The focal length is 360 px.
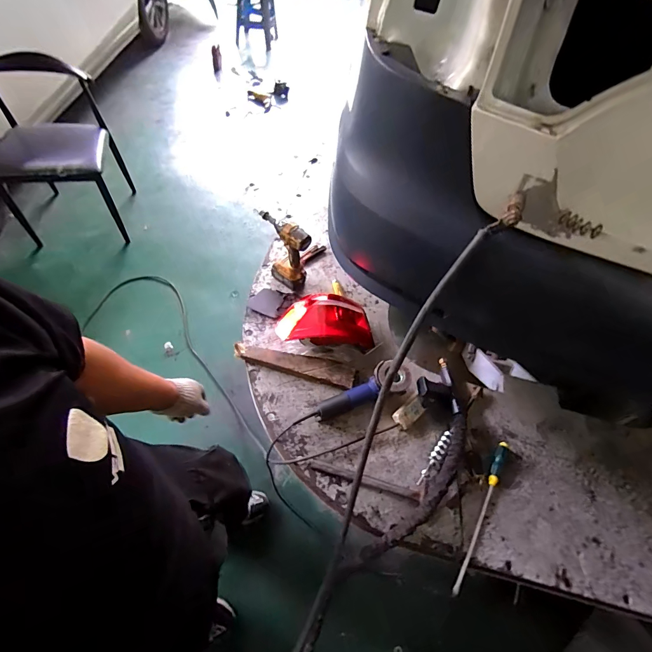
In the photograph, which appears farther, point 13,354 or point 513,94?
point 513,94

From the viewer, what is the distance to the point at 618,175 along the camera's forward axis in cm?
51.0

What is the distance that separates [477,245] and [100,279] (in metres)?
1.948

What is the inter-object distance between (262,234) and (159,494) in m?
1.941

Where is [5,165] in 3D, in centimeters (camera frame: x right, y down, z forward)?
(-143.7, -71.9, 160.8)

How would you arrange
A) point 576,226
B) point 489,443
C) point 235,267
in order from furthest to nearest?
point 235,267
point 489,443
point 576,226

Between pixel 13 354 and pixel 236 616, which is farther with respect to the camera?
pixel 236 616

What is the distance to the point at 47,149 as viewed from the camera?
1.647 m

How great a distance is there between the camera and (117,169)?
83.51 inches

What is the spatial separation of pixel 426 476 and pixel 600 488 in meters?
0.511

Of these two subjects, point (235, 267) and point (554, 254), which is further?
point (235, 267)

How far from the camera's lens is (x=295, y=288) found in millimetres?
1267

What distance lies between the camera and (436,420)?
3.449ft

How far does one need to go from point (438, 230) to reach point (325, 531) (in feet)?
3.878

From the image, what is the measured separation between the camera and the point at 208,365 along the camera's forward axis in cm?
163.6

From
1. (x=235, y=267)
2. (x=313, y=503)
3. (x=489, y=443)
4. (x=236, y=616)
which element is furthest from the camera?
(x=235, y=267)

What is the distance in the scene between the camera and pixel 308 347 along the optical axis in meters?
1.137

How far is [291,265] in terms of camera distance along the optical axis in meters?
1.231

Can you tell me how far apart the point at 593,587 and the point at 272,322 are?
109.8 cm

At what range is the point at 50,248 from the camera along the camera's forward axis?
2040 millimetres

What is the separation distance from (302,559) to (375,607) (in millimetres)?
291

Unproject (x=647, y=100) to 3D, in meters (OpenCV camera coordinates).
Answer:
(0.412, -0.289, 0.460)

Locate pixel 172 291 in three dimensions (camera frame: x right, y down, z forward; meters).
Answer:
(-0.792, -0.179, 1.851)
